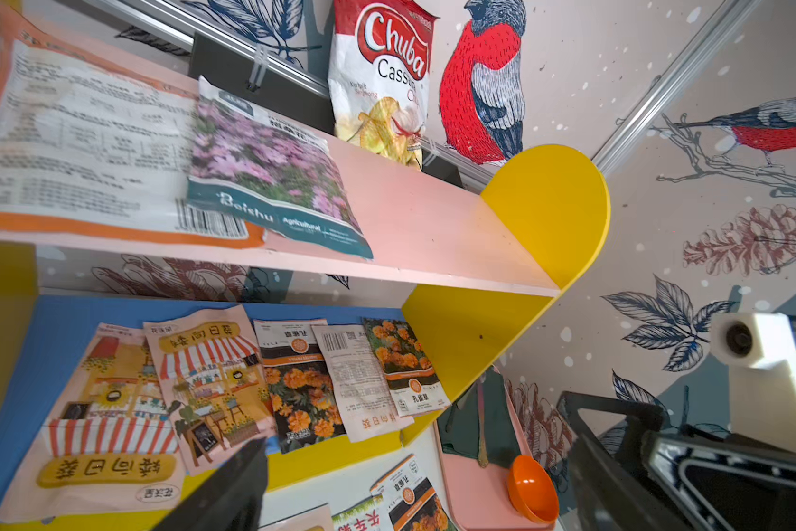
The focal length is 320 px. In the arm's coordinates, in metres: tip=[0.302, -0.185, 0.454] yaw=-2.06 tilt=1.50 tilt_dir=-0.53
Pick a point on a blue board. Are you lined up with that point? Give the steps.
Blue board: pixel (68, 318)
Spot straight below the gripper: (362, 508)
Offset right in the picture ≈ -0.250 m
Offset up in the picture ≈ 0.203 m
Picture right, in the arm's axes = (cos(yaw), sin(yaw)) = (cos(-2.06), sin(-2.06)) = (-0.470, -0.883)
Picture up, in the arm's axes = (-sin(yaw), cos(yaw)) = (0.883, -0.470)
Move = offset right × picture right + offset up × picture up = -0.250 × (-0.470, -0.883) + 0.203 × (0.883, -0.470) = (0.297, 0.125) m
Goal = tip + move = (0.302, -0.185) + (0.297, 0.125) = (0.599, -0.060) m
Distance to move = √(0.297² + 0.125²) = 0.322 m
Lined up (within 0.02 m)? 0.322 ≥ 0.02, so no
